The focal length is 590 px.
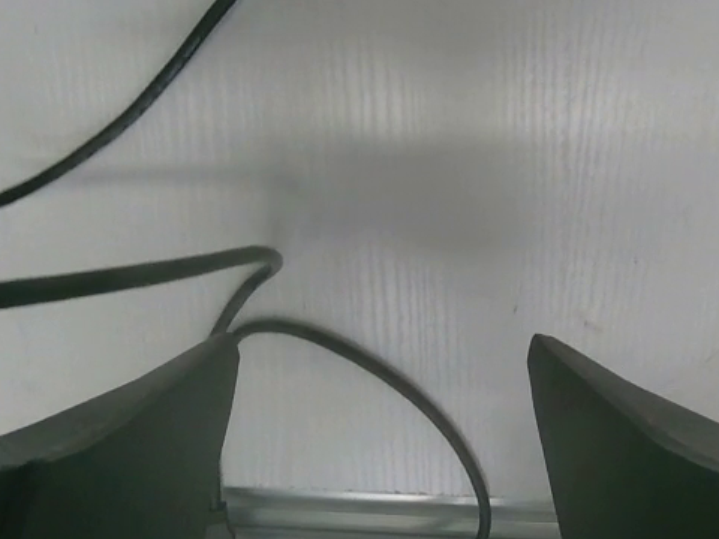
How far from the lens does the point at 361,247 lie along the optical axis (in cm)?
22.2

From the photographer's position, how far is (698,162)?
19.6 centimetres

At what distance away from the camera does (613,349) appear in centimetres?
22.0

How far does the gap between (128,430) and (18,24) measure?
19.3 centimetres

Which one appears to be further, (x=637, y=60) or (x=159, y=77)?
(x=159, y=77)

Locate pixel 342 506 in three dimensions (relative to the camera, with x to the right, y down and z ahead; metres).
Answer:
(-0.008, 0.107, 0.260)

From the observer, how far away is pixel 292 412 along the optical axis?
0.248 meters

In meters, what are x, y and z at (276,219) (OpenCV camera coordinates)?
(-0.031, -0.019, 0.224)

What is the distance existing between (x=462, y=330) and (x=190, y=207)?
0.377 ft

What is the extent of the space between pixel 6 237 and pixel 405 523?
20.8 cm

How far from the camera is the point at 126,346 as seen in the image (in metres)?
0.250

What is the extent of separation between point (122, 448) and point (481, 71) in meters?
0.165

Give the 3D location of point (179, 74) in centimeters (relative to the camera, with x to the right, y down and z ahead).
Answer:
(-6.5, -7.0, 21.3)

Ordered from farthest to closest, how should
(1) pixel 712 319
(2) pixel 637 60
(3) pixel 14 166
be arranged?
(3) pixel 14 166 > (1) pixel 712 319 > (2) pixel 637 60

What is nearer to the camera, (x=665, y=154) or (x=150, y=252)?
(x=665, y=154)

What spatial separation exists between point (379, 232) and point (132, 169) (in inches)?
3.84

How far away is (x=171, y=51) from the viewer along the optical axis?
0.694 feet

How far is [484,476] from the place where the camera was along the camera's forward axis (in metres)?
0.245

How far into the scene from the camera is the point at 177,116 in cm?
21.8

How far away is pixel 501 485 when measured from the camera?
0.245 meters

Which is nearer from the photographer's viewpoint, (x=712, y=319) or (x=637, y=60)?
(x=637, y=60)

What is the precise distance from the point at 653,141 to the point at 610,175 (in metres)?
0.018

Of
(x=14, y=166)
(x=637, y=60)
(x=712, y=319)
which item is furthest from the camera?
(x=14, y=166)
